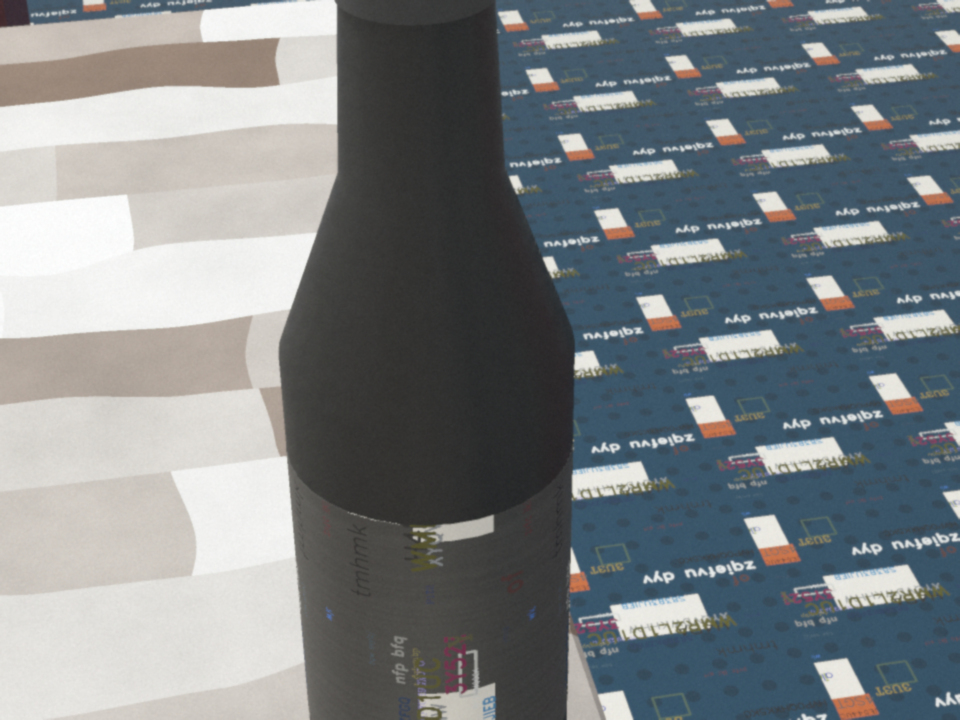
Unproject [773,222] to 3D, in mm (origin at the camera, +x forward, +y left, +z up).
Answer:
(2472, -390, 183)

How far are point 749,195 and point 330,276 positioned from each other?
2.225 meters

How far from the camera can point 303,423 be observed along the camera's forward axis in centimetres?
36.6

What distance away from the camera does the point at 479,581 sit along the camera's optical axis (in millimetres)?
375

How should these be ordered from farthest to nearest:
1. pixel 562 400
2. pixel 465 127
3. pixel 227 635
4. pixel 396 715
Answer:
pixel 227 635 > pixel 396 715 > pixel 562 400 > pixel 465 127

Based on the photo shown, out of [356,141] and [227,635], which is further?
[227,635]

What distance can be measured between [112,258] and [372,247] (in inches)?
13.62

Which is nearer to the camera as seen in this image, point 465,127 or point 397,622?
point 465,127

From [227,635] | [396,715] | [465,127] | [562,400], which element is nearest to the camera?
[465,127]

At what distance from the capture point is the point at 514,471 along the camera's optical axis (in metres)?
0.364

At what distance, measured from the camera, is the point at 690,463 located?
6.698 ft

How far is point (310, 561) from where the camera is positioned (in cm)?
38.7

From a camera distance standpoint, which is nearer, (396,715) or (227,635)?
(396,715)

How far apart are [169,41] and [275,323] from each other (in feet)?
0.783

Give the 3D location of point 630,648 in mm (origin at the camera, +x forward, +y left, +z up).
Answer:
(1801, -146, -279)

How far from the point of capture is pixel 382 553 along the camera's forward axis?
37.0cm

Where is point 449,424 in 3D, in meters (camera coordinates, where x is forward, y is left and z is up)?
(0.352, 0.006, -0.012)

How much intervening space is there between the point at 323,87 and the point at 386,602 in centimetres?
44.1

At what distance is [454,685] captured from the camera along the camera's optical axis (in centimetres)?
38.9

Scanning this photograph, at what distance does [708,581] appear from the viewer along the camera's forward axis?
188.0 cm

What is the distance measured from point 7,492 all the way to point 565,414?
0.248 m

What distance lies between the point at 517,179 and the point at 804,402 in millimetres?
622

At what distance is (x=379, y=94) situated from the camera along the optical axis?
330 mm
